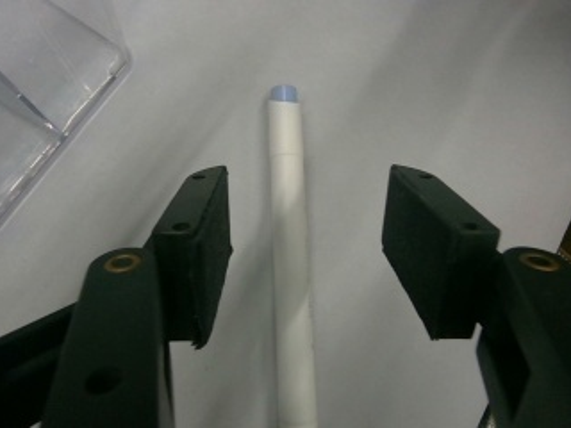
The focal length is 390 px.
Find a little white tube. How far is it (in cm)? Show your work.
Position in the image: (297, 375)
Edge pixels: (274, 257), (308, 256)
Size in the image = sqrt((308 - 274)^2 + (257 - 256)^2) = 34 px
Physical size ≈ 1.2 cm
Depth = focal length * physical size / size in the image = 390 * 1.2 / 34 = 13.8 cm
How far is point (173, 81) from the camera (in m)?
0.15
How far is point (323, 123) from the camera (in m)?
0.16
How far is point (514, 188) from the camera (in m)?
0.17
